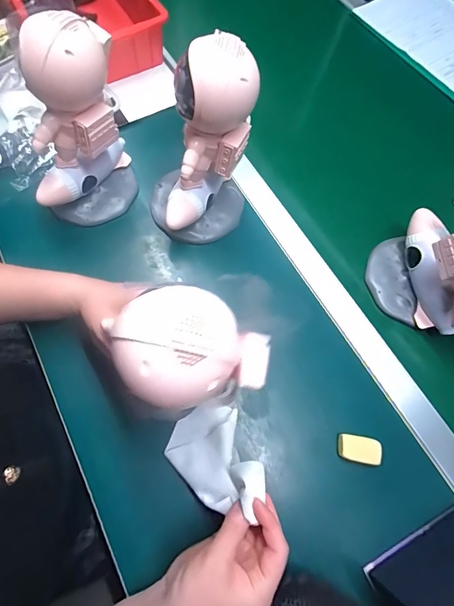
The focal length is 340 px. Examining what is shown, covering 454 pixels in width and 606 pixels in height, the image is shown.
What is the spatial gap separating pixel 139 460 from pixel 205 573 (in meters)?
0.119

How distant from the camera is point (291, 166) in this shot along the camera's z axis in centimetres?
85.4

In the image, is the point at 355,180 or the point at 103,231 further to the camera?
the point at 355,180

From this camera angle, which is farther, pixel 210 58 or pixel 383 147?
pixel 383 147

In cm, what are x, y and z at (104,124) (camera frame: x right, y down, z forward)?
(-13.6, -20.0, 35.0)

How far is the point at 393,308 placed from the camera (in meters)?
0.469

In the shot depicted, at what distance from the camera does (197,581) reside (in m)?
0.299

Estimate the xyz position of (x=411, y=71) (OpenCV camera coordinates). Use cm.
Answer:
(32.7, -41.6, 60.4)

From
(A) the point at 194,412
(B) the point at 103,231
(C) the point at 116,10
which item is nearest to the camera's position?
(A) the point at 194,412

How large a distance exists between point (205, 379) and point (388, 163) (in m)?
0.722

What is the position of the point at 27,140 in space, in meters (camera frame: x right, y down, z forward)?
(-0.295, -0.240, 0.458)

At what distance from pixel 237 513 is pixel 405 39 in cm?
78.7

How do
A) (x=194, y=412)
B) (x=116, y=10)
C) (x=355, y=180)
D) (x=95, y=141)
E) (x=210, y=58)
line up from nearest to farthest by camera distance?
(x=210, y=58) < (x=95, y=141) < (x=194, y=412) < (x=116, y=10) < (x=355, y=180)

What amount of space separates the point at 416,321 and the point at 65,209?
1.578 ft

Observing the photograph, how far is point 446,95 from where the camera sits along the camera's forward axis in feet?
1.943

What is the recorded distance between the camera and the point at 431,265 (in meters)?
0.428

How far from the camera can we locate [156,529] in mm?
349

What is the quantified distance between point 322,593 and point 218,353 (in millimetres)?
275

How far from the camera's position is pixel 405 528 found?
0.407 metres

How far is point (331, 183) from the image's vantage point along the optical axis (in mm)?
824

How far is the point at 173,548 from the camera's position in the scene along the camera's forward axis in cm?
34.4

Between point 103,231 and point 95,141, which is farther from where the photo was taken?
point 103,231

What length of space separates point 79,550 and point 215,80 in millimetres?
553
